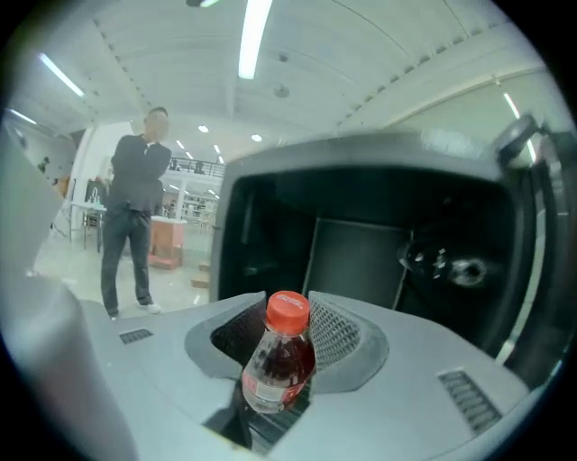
(1) Does the spot at x=373, y=121 or the spot at x=367, y=140 sit farther from the camera?
Solution: the spot at x=373, y=121
(2) How much distance separates the camera from the spot at x=176, y=261?
Solution: 177 cm
(3) Pick the nearer of the spot at x=281, y=147 and the spot at x=222, y=248.
Solution: the spot at x=281, y=147
(4) So how far away from us is the spot at x=251, y=108 in this picture?
Solution: 187 cm
(5) Depth reading at the spot at x=284, y=134?
Solution: 221 cm
